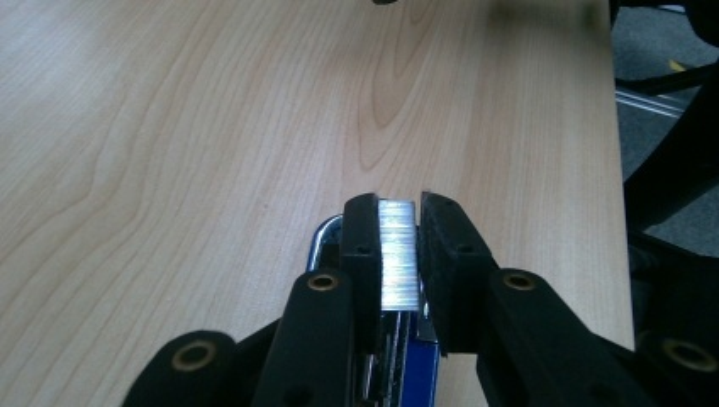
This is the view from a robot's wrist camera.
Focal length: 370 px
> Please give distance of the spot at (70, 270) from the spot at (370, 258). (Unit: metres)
0.140 metres
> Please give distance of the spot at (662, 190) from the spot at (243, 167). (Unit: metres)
0.380 metres
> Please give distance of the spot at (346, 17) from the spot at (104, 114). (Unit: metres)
0.148 metres
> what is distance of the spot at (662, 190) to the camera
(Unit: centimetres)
It's roughly 34.4 centimetres from the lens.
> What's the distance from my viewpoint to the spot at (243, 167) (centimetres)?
The depth is 17.7 centimetres.
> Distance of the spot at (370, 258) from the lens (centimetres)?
Roughly 7.8 centimetres.
